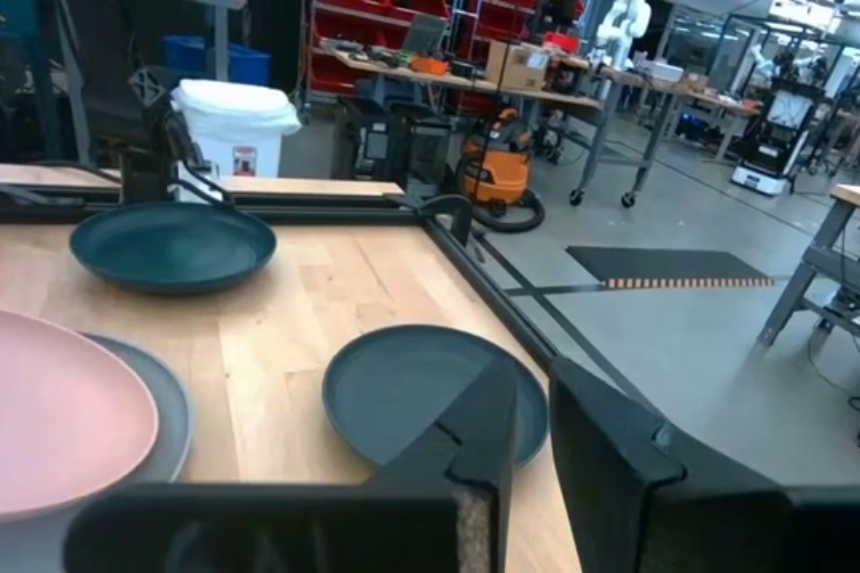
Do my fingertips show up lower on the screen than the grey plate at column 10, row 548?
no
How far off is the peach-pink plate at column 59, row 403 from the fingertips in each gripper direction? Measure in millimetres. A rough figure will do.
left: 297, down: 140, forward: 202
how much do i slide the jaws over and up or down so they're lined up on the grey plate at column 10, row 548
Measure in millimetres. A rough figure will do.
left: 259, down: 169
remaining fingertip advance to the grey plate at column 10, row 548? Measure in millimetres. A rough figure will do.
110
